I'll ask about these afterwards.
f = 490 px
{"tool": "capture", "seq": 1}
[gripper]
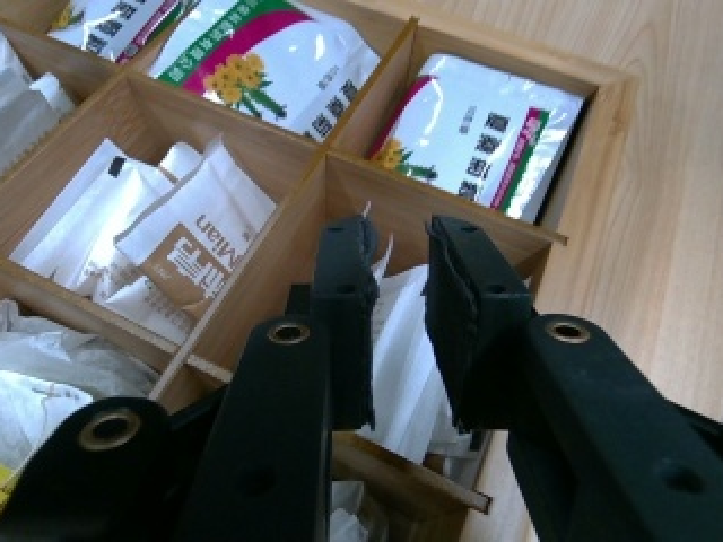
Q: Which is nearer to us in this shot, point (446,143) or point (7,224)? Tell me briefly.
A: Point (7,224) is closer.
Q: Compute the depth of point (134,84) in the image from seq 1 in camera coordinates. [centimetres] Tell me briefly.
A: Estimated at 15.4 cm.
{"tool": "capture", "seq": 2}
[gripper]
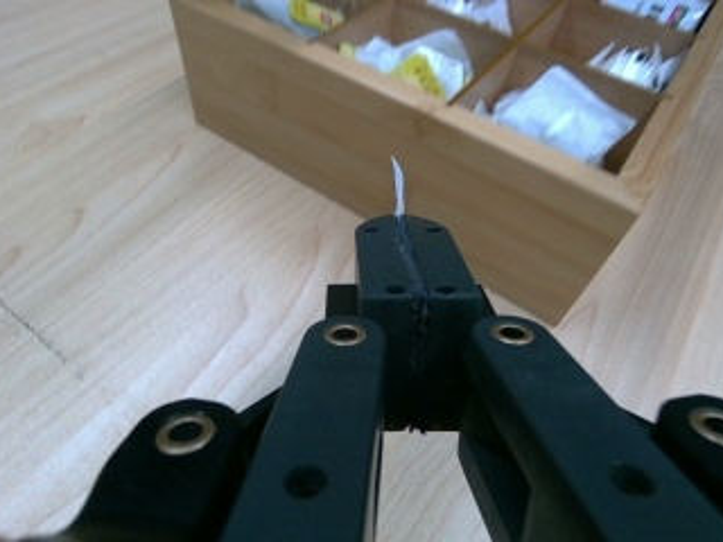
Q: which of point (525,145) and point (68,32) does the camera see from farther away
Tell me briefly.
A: The more distant is point (68,32).
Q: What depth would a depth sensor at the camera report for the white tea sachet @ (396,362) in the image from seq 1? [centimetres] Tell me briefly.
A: I'd estimate 12.2 cm.
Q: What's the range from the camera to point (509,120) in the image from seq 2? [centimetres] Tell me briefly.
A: It's roughly 20.2 cm from the lens.
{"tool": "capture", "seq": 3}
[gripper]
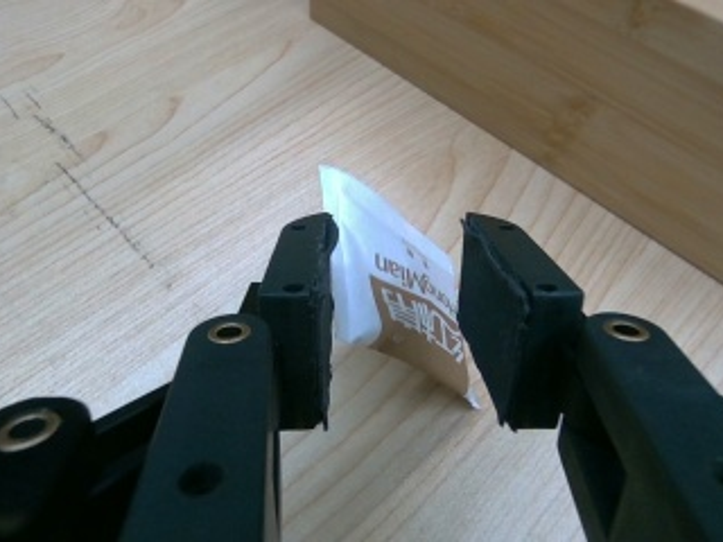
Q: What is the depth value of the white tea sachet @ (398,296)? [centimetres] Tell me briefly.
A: The white tea sachet @ (398,296) sits about 10.4 cm away.
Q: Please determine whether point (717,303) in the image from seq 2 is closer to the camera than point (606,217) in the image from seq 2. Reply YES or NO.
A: NO.
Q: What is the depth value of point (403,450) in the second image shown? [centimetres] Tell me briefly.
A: 18.3 cm or so.
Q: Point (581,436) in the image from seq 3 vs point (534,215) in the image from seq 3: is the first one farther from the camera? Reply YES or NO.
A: NO.
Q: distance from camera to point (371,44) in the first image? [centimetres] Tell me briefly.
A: I'd say 18.6 cm.
